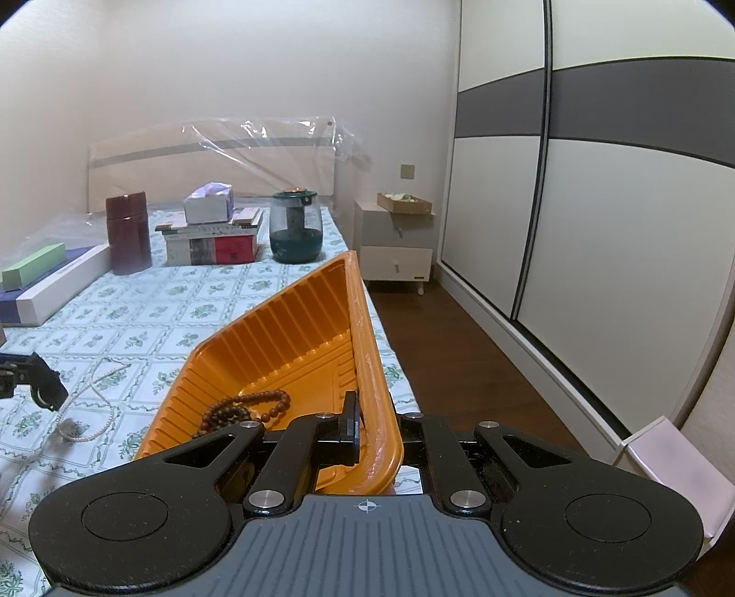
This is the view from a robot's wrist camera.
Please determine how far apart the nightstand at (397, 243) and the spot at pixel (455, 178) are. [m] Reply in plain English.
Roughly 0.589 m in a straight line.
Please determine how far apart the wardrobe at (598, 184) and the orange plastic tray at (294, 340) are. [m] Reply in plain English.
Roughly 1.113 m in a straight line.
Please determine how far apart the spot at pixel (370, 81) and the spot at pixel (246, 441) are. [m] Reply in plain English.
Roughly 2.175 m in a straight line.
Please determine how far apart the spot at pixel (600, 130) and the spot at pixel (518, 177) are. [m] Reply in plain English.
Roughly 0.510 m in a straight line.
